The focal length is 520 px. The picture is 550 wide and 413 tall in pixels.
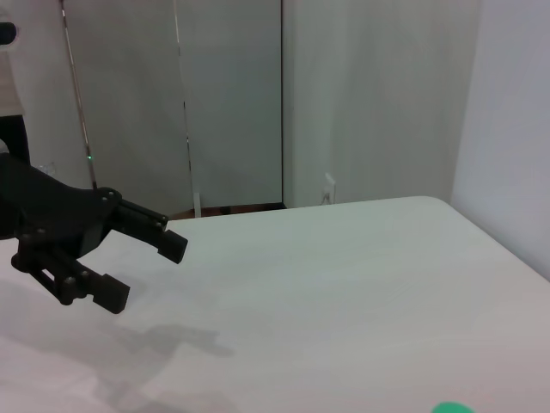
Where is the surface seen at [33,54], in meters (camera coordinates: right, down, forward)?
(-0.655, -0.407, 1.395)

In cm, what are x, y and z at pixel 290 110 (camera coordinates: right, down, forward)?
(3.0, -29.2, 155.9)

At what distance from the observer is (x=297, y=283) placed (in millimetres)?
545

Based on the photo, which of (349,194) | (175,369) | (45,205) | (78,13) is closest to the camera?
(45,205)

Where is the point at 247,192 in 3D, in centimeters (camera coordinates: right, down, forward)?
(-11.3, -5.4, 178.4)

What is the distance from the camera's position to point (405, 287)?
540 millimetres

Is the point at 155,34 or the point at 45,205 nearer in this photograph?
the point at 45,205

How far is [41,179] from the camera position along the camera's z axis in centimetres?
36.4

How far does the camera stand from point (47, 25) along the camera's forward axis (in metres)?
1.441

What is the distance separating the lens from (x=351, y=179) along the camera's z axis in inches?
46.24

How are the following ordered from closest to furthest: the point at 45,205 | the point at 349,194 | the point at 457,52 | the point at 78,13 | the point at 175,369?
1. the point at 45,205
2. the point at 175,369
3. the point at 457,52
4. the point at 349,194
5. the point at 78,13

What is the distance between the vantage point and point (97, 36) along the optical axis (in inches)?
59.89

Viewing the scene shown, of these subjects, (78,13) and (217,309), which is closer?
(217,309)

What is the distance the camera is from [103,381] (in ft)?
1.370

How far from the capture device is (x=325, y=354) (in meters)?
0.451

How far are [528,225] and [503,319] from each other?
0.141 m

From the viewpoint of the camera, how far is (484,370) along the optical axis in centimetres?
43.4

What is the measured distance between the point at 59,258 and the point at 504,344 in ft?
1.219

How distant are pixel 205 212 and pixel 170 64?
0.509m

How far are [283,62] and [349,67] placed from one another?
0.510 metres

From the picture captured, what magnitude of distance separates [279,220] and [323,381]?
0.284 meters

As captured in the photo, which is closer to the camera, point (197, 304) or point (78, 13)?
point (197, 304)

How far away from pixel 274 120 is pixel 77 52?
24.08 inches
